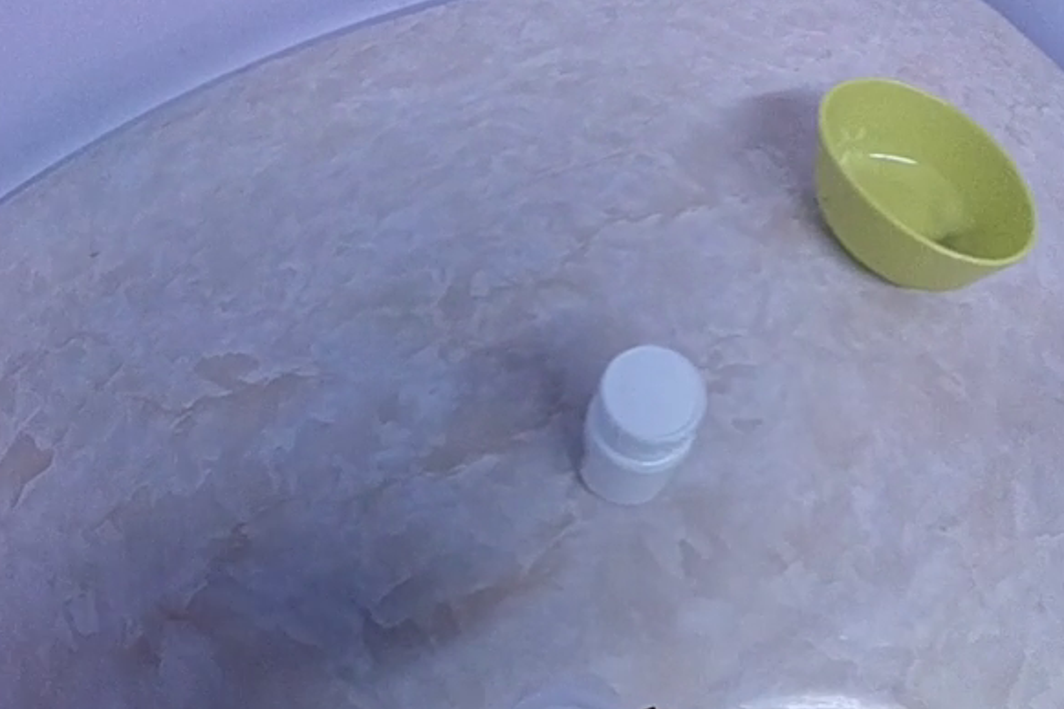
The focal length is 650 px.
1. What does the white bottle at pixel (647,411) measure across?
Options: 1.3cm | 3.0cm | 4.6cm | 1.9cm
3.0cm
